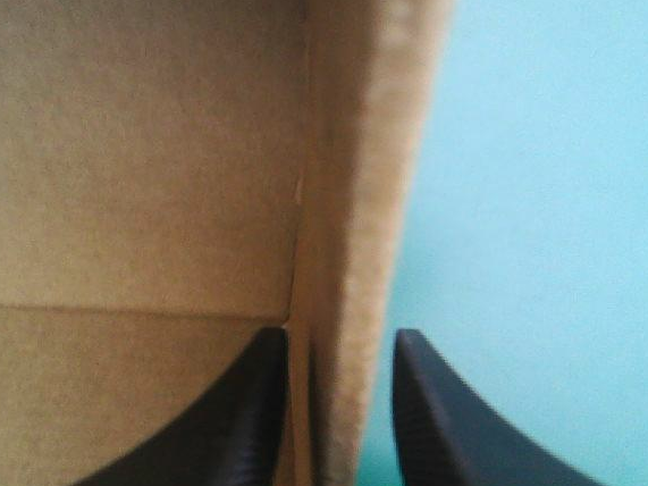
In this image, the depth of the spot at (415, 418) is roughly 9.8 cm.
Of the spot at (555, 130) and the spot at (463, 455), the one sitting further away is the spot at (555, 130).
The spot at (245, 474) appears at a camera distance of 7.9 cm.
The depth of the spot at (471, 470) is 7.1 cm.
The camera's distance to the spot at (452, 296) comes out to 22.0 cm.
The spot at (548, 120) has a depth from the camera of 21.4 cm.
A string stretched from the spot at (452, 296) to the spot at (463, 455) would measure 14.9 cm.
